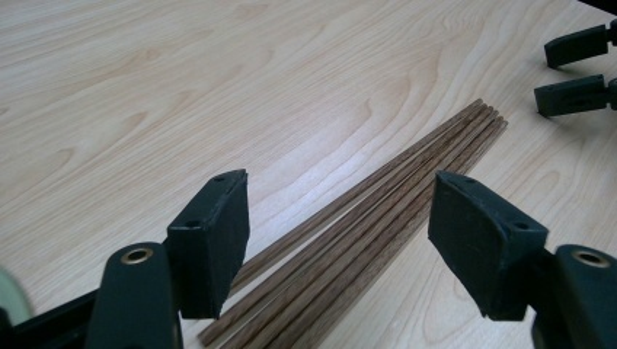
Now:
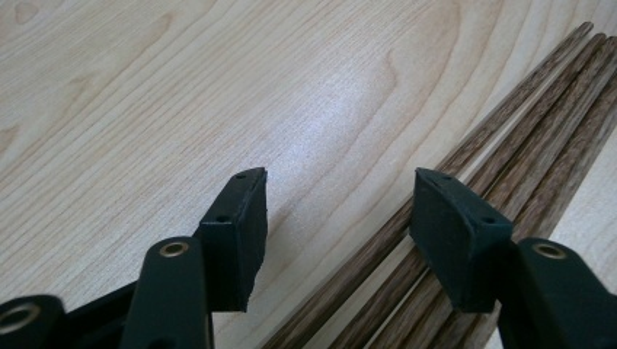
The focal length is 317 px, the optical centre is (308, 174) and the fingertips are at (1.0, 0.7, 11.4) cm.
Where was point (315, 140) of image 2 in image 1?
[309, 146]
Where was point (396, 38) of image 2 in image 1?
[372, 93]
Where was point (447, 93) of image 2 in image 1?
[398, 124]
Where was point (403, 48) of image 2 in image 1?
[376, 98]
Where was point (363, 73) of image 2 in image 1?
[352, 108]
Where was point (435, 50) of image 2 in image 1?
[394, 101]
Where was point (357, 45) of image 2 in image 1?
[350, 94]
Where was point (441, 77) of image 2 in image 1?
[396, 115]
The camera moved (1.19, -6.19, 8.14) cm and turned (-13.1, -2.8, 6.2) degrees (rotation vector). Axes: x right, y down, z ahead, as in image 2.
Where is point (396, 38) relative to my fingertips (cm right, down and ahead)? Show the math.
Match in image 1: (372, 93)
Lens distortion: small
Without the rotation = (372, 93) rotated by (13.1, 2.8, -6.2) degrees = (381, 0)
Disparity in y = 0 − 38 = -38 px
Pixels from centre = 0 − 174 = -174 px
Depth = (focal length × move down − pixels from centre × move ahead) / disparity = (317 × (-6.19) − (-174) × 8.14) / (-38) = (-1962.23 − (-1416.36)) / (-38) = -545.87 / (-38) = 14.4 cm
Right of the camera = (x − centre x) × depth / focal length = (396 − 308) × 14.4 / 317 = 4.0 cm
Down from the camera = (y − centre y) × depth / focal length = (38 − 174) × 14.4 / 317 = -6.2 cm
From the fingertips = (right, down, depth) − fingertips = (4.0, -6.2, 14.4) − (1.0, 0.7, 11.4) = (3.0, -6.9, 3.0) cm
Between the fingers? no
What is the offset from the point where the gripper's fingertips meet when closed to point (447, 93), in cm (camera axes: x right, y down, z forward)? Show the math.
Match in image 1: (398, 124)
Lens distortion: small
Without the rotation = (398, 124) rotated by (13.1, 2.8, -6.2) degrees = (411, 33)
Disparity in y = 33 − 93 = -60 px
Pixels from centre = 33 − 174 = -141 px
Depth = (focal length × move down − pixels from centre × move ahead) / disparity = (317 × (-6.19) − (-141) × 8.14) / (-60) = (-1962.23 − (-1147.74)) / (-60) = -814.49 / (-60) = 13.6 cm
Right of the camera = (x − centre x) × depth / focal length = (447 − 308) × 13.6 / 317 = 6.0 cm
Down from the camera = (y − centre y) × depth / focal length = (93 − 174) × 13.6 / 317 = -3.5 cm
From the fingertips = (right, down, depth) − fingertips = (6.0, -3.5, 13.6) − (1.0, 0.7, 11.4) = (5.0, -4.2, 2.2) cm
Between the fingers? no
